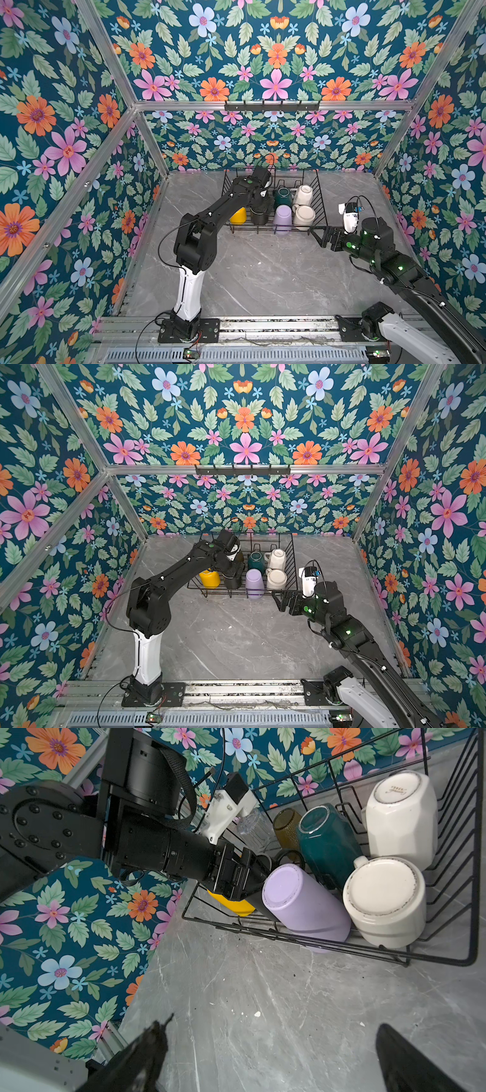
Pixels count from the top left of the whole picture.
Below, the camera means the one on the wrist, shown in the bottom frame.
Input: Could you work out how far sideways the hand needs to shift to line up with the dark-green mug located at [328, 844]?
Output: 8.7 centimeters to the right
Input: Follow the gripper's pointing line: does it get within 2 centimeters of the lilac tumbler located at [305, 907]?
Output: No
